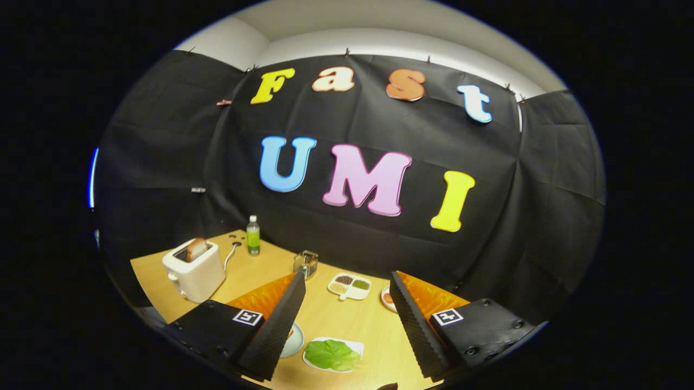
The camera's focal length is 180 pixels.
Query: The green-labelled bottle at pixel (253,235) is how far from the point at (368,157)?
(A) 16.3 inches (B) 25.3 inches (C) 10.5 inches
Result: (B)
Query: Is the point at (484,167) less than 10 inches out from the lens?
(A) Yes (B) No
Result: (B)
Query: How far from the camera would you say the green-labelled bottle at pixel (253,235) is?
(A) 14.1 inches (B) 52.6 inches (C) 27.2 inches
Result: (C)
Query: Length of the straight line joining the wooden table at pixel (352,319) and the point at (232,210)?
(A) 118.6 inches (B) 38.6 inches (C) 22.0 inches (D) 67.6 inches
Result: (B)
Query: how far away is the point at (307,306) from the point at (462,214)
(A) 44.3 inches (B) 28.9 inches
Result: (B)
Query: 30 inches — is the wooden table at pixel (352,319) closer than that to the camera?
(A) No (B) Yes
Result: (B)
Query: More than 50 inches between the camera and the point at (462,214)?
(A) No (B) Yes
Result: (A)
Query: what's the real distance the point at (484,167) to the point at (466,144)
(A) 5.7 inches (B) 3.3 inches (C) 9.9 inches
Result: (A)
